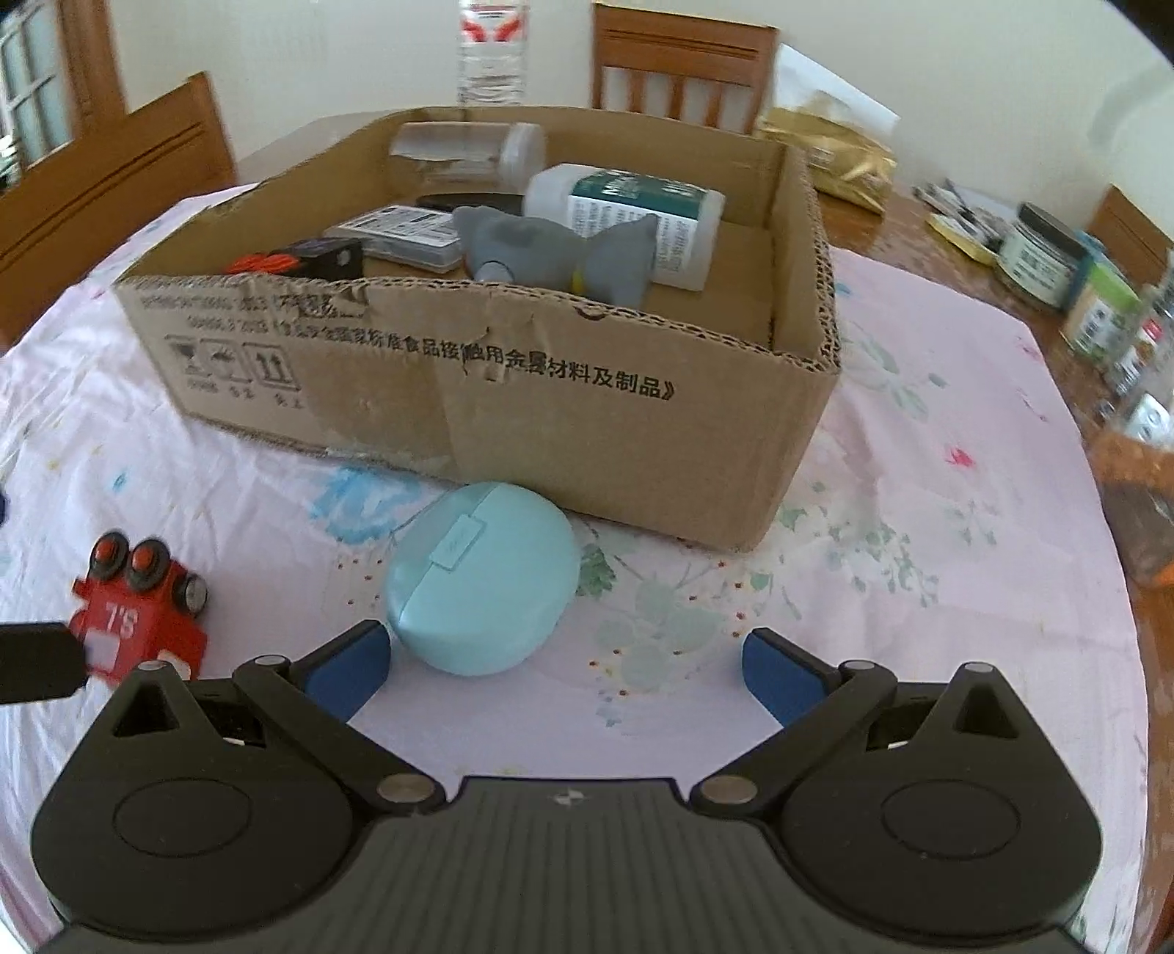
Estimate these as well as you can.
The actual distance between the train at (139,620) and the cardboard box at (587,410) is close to 139 millimeters.
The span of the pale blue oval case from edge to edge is 56 millimeters.
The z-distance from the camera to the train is 117 millimeters.
